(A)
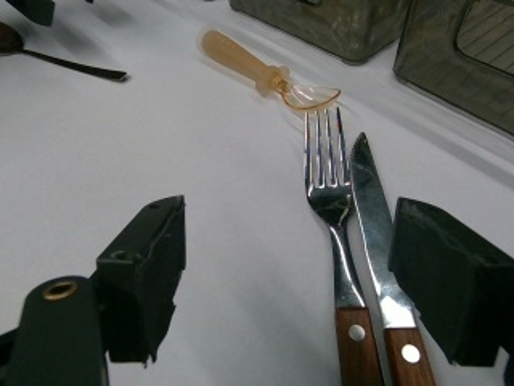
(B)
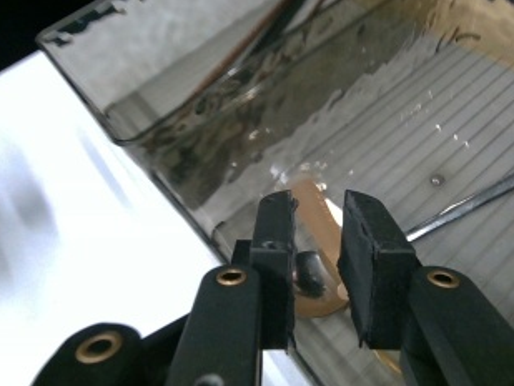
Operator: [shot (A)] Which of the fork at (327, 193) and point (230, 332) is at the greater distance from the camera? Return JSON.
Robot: {"estimate": "fork at (327, 193)"}
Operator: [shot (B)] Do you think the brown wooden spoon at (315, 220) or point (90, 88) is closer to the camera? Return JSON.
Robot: {"estimate": "brown wooden spoon at (315, 220)"}
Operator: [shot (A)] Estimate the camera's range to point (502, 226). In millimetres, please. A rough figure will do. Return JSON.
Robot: {"estimate_mm": 157}
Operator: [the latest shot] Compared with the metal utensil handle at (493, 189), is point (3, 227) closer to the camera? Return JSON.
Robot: {"estimate": false}
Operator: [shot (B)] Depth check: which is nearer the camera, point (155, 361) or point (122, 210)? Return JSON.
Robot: {"estimate": "point (155, 361)"}
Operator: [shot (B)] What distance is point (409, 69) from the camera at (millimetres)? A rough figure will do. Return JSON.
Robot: {"estimate_mm": 261}
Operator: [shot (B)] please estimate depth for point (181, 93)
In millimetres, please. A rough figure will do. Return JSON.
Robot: {"estimate_mm": 318}
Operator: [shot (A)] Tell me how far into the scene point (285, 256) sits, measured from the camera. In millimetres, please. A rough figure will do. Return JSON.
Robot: {"estimate_mm": 160}
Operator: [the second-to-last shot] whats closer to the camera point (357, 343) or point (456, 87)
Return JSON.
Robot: {"estimate": "point (357, 343)"}
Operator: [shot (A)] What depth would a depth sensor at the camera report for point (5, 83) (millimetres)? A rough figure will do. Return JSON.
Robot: {"estimate_mm": 284}
